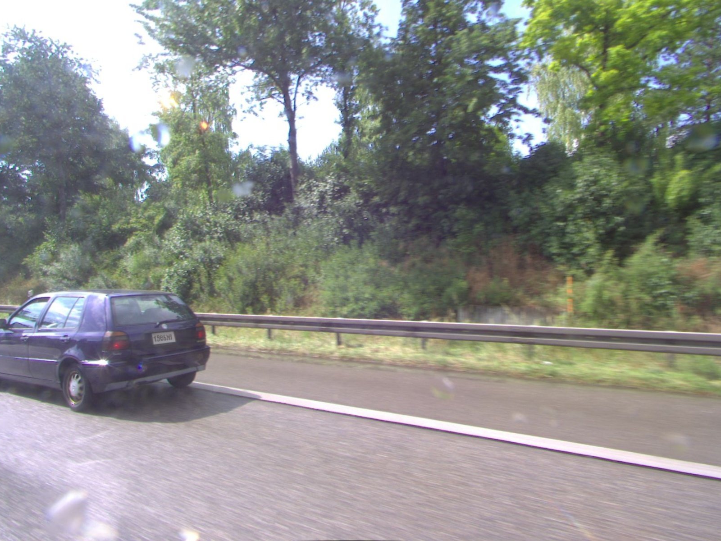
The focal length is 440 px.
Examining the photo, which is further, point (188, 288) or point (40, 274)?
point (40, 274)

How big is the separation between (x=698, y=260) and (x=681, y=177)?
1.82 metres

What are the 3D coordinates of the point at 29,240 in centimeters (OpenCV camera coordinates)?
(-2206, -192, 2894)

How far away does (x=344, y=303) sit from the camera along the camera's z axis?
1283 centimetres

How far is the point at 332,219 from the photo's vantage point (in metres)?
16.8

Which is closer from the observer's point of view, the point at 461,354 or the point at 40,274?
the point at 461,354

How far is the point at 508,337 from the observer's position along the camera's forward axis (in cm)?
759

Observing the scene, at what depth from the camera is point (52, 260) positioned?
25.1m

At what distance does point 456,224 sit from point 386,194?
8.28ft

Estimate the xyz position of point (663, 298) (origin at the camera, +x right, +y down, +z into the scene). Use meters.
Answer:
(6.28, 0.56, 9.34)

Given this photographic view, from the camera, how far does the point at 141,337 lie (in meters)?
5.14

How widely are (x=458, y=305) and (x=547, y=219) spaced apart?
3322 mm

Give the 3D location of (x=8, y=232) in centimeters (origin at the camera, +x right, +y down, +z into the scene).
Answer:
(-2672, -273, 3298)

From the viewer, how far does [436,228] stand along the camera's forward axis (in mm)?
14810

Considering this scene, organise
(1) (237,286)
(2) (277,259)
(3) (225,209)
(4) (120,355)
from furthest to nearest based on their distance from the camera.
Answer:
(3) (225,209), (2) (277,259), (1) (237,286), (4) (120,355)

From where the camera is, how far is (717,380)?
20.7 feet

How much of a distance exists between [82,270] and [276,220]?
1060 cm

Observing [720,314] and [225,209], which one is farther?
[225,209]

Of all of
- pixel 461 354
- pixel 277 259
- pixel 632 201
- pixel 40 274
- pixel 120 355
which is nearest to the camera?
pixel 120 355

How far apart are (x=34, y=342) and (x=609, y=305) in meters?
10.5

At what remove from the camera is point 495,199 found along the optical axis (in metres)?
15.0

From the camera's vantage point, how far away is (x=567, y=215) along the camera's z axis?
1137 centimetres

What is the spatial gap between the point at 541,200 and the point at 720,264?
4.47 m
